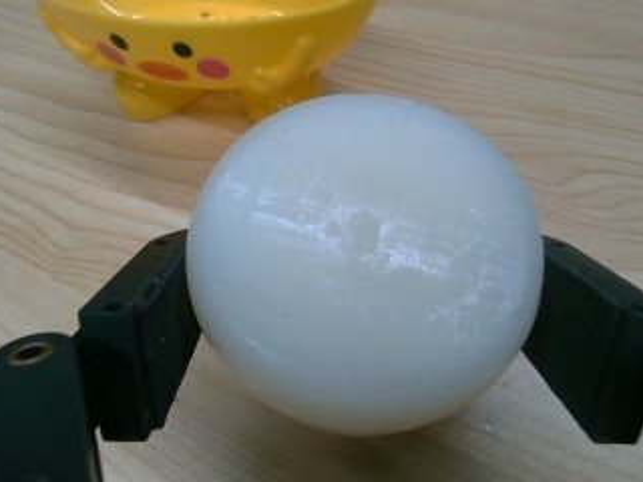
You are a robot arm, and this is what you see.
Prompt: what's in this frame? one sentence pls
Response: A smooth, round white object sits between two dark gripper fingers over a light wood-grain surface, with a yellow bowl with a cartoon face behind it.

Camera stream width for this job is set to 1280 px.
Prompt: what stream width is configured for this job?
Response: The stream width is set to 1280 px.

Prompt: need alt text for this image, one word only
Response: Gripper

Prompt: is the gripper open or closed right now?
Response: It's partly open, with the fingers apart on either side of an object.

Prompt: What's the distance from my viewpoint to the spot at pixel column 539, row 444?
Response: 0.116 m

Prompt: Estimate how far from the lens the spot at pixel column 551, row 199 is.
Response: 0.153 m

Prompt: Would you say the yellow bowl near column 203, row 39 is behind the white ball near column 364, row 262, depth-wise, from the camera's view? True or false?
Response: true

